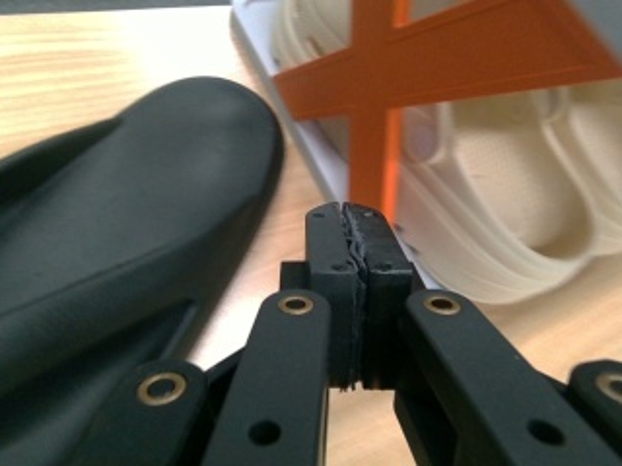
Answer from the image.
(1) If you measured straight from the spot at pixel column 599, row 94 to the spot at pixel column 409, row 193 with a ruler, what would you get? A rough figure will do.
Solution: roughly 13 centimetres
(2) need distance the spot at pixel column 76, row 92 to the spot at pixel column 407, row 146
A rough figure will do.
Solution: roughly 19 centimetres
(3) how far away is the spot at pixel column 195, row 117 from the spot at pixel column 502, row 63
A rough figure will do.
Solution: roughly 15 centimetres
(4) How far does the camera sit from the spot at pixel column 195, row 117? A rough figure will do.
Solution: roughly 23 centimetres
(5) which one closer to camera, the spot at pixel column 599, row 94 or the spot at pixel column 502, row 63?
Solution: the spot at pixel column 502, row 63
